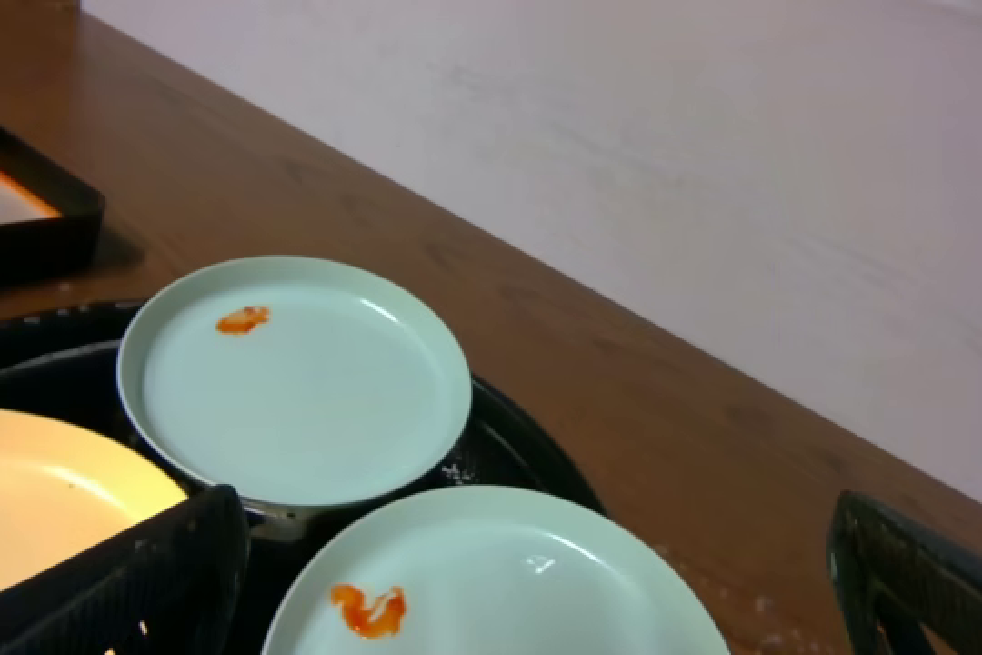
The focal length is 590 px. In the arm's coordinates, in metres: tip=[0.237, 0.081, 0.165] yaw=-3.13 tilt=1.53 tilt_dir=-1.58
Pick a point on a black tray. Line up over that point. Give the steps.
Black tray: pixel (35, 361)
Going straight down, the gripper lands: below the image
Gap right in the image ~ -0.216 m
Gap up in the image ~ 0.187 m
Image right, in the arm's axes = (cos(yaw), sin(yaw)) = (cos(-3.13), sin(-3.13)) = (-1.000, -0.012)
Image up, in the arm's axes = (-sin(yaw), cos(yaw)) = (0.012, -1.000)
Move = gap right * image right + gap up * image up = -0.216 * (-1.000, -0.012) + 0.187 * (0.012, -1.000) = (0.218, -0.184) m
Target = tip + move = (0.237, 0.081) + (0.218, -0.184) = (0.455, -0.103) m
Length of the move = sqrt(0.218**2 + (-0.184)**2) = 0.285 m
Lined up before moving (within 0.02 m)? 0.285 >= 0.02, so no
